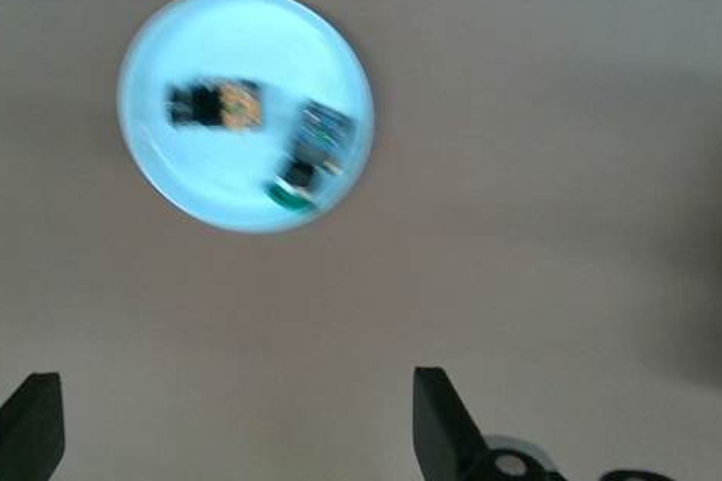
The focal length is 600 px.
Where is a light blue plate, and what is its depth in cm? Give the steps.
Pixel: (252, 34)
Endpoints: (153, 16), (338, 202)
Apparent span = √((338 - 153)² + (202 - 16)²) = 262 px
True span ≈ 19.4 cm
Distance = focal length × true span / apparent span = 600 × 19.4 / 262 = 44.4 cm
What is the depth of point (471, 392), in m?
0.518
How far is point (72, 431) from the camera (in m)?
0.587
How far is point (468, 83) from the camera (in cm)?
43.2
